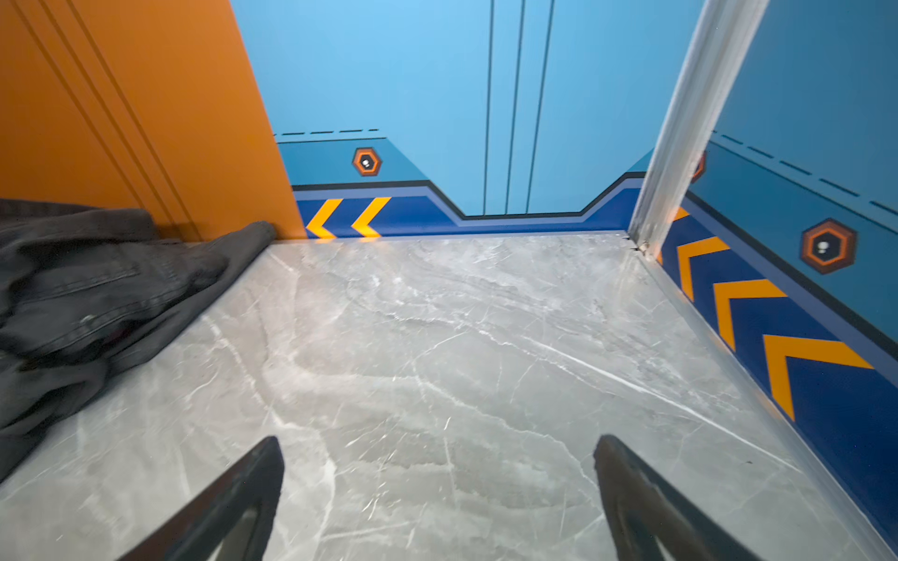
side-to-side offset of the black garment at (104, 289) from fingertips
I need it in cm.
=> left 36.0 cm
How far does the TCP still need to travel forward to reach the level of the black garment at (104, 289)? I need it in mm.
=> roughly 240 mm
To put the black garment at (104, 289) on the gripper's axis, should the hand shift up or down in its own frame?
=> down
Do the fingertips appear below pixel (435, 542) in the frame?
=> no
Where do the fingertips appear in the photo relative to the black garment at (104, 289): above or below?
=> below
